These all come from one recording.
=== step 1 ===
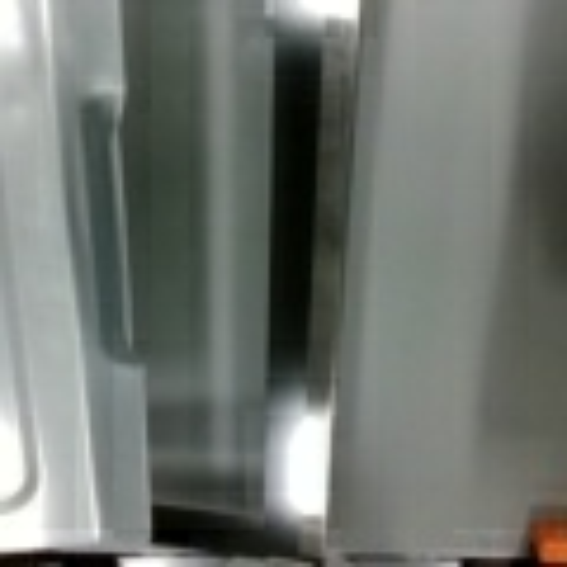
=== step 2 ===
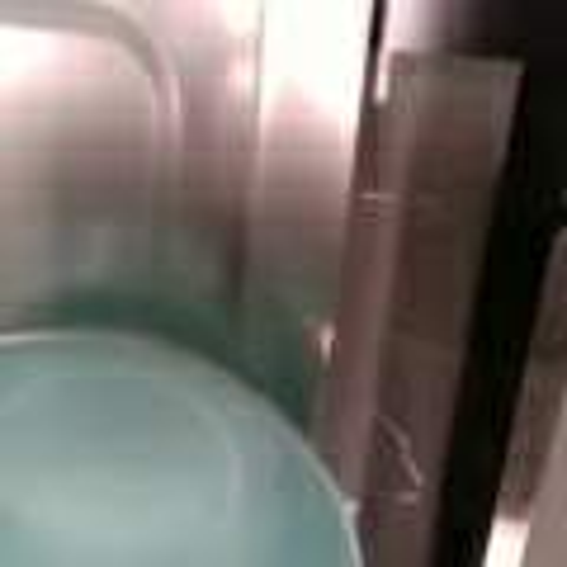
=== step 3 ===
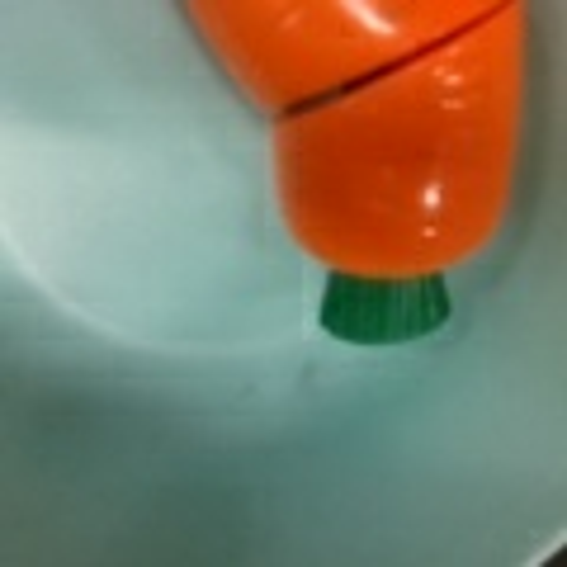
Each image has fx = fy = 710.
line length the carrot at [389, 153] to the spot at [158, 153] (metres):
0.044
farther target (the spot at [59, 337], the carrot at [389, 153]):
spot at [59, 337]
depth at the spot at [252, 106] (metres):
0.114
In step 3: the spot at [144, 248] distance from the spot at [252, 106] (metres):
0.031
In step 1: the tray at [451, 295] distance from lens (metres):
0.322
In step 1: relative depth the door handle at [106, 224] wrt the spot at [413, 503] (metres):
-0.119
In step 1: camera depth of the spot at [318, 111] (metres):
0.253
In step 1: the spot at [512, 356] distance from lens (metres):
0.331
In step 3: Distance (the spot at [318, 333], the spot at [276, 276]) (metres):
0.013
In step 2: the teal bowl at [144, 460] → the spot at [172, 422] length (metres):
0.015
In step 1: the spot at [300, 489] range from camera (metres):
0.324
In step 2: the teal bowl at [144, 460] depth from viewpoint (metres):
0.198
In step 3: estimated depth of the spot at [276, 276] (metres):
0.127
